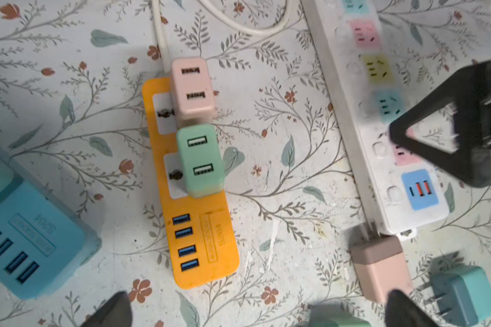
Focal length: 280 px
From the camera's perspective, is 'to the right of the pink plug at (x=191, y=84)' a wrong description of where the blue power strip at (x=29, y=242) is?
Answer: Yes.
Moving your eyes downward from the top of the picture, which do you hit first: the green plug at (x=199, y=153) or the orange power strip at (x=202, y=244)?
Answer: The green plug.
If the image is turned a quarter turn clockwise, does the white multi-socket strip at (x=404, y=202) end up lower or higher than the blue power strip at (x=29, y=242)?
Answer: Lower.
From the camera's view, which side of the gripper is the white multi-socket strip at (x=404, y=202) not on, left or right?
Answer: Left.
